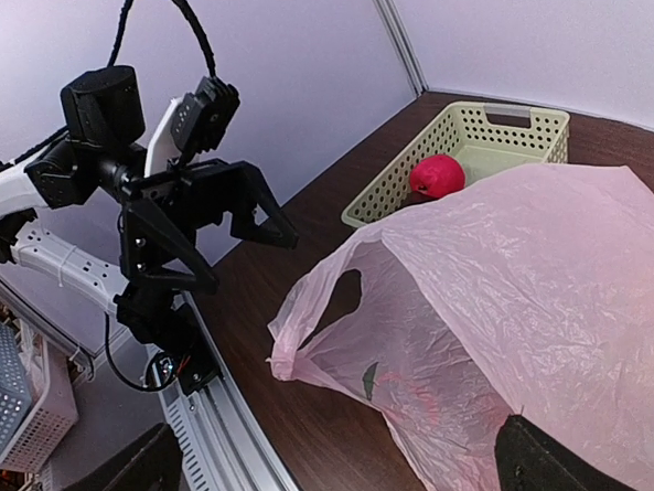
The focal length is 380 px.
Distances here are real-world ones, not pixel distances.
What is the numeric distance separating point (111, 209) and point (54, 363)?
1.121 feet

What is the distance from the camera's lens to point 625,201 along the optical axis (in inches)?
7.35

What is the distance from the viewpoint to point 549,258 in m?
0.180

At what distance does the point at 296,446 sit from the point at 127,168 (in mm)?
327

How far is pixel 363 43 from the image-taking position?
77.0cm

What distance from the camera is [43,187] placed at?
0.977 feet

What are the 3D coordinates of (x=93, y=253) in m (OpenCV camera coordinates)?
(-0.444, 0.014, 0.616)

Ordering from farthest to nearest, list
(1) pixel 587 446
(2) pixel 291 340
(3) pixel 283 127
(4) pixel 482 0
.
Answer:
(3) pixel 283 127 > (4) pixel 482 0 > (2) pixel 291 340 > (1) pixel 587 446

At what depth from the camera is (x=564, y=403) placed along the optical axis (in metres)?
0.140

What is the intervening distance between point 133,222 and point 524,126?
1.769 feet

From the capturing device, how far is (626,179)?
0.234 m

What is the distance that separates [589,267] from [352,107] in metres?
0.734

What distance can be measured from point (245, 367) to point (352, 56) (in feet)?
2.217

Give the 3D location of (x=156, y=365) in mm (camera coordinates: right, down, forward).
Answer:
(-292, 204, 570)

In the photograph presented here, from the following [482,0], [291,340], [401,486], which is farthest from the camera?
[482,0]

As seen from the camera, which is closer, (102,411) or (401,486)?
(401,486)

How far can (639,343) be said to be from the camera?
125mm

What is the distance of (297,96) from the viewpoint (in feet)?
2.413

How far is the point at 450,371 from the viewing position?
30.4 cm

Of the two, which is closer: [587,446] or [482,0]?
[587,446]

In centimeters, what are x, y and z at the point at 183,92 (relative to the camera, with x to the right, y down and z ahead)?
(-26.1, -27.8, 60.8)

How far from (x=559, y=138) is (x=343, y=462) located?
0.457 metres

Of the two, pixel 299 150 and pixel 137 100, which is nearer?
pixel 137 100
